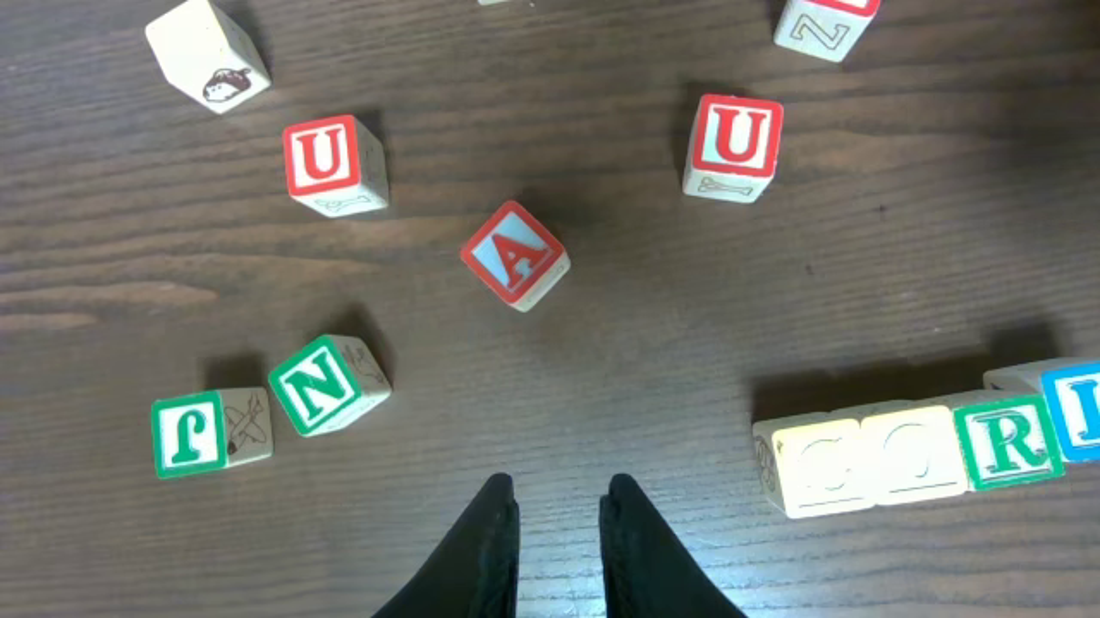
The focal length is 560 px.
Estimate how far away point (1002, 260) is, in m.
0.22
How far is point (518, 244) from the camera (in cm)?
20.7
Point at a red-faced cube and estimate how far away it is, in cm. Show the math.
Location: (513, 254)
Endpoints: (488, 285), (546, 228)
Size in the image = sqrt((546 - 488)^2 + (285 - 228)^2) = 81 px
Physical size: about 3.0 cm
Distance from the camera = focal length * physical size / size in the image = 560 * 3.0 / 81 = 20.7 cm
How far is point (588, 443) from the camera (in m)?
0.23
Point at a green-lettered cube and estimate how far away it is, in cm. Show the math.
Location: (330, 385)
Endpoints: (286, 409), (371, 358)
Size in the image = sqrt((371 - 286)^2 + (409 - 358)^2) = 99 px
Physical size: about 3.7 cm
Distance from the camera = focal length * physical size / size in the image = 560 * 3.7 / 99 = 20.9 cm
